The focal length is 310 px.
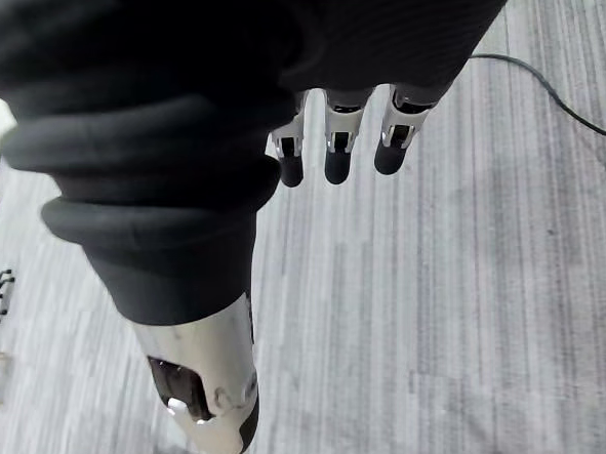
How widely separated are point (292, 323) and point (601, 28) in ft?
2.671

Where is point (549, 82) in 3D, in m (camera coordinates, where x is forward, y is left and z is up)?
(0.561, -0.425, 0.250)

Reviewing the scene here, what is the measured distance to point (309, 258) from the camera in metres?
0.791

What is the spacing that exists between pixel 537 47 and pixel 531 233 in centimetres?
34.9

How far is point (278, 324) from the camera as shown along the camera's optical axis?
2.637ft

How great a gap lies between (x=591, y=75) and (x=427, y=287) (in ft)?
1.427

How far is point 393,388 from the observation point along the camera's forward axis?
1.911 feet

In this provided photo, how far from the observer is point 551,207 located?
0.506 m

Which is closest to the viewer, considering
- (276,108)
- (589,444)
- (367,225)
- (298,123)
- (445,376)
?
(276,108)

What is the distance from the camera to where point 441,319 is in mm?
561

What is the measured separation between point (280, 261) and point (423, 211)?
0.397m

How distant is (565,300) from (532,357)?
0.315 ft

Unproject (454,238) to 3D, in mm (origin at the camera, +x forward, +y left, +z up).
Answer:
(582, -278, -21)

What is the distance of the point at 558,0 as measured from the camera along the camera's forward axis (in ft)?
1.922

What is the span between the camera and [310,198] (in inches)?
33.02

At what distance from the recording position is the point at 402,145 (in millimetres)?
162

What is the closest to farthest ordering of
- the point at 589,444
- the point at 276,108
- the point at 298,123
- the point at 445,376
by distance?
the point at 276,108
the point at 298,123
the point at 589,444
the point at 445,376

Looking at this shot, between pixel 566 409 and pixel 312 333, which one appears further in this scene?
pixel 312 333

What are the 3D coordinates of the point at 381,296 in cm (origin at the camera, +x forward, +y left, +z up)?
(64.2, -16.3, -14.5)

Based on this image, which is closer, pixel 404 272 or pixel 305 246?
pixel 404 272

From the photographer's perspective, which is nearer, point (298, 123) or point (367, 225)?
point (298, 123)

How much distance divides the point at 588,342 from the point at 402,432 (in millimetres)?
326

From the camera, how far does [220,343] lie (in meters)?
0.066
